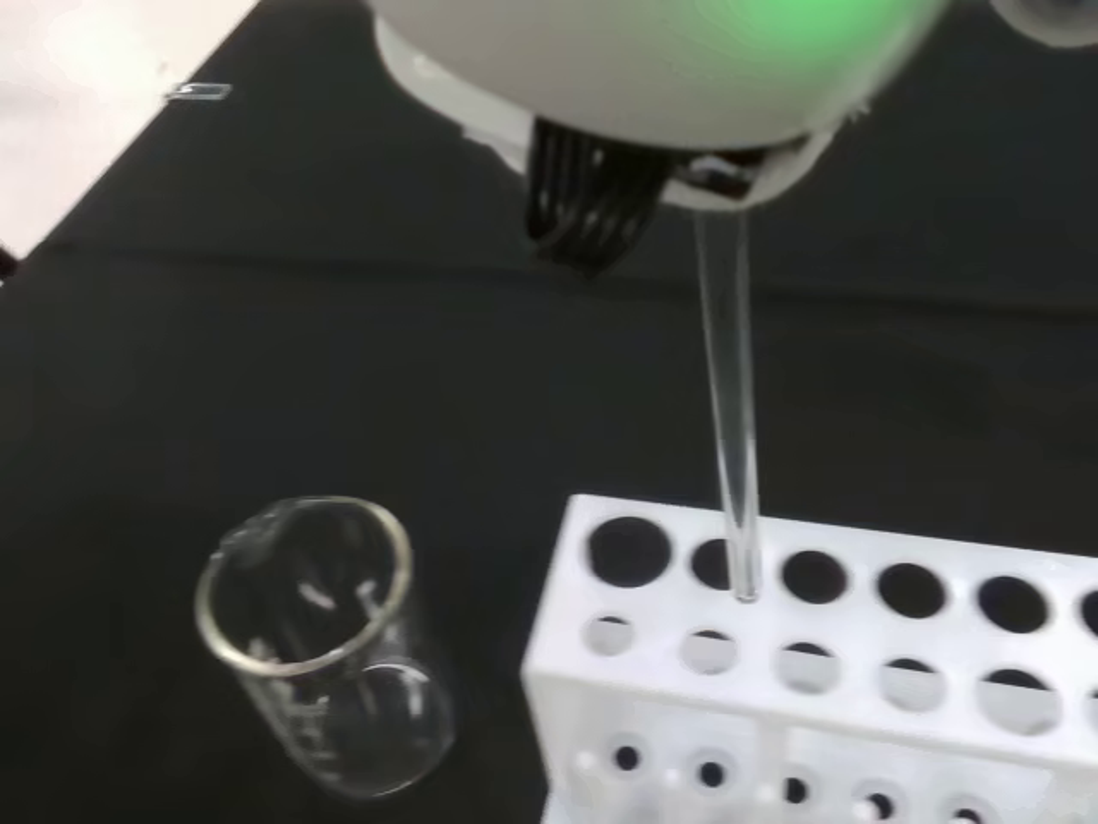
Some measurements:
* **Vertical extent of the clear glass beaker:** 3.8 in
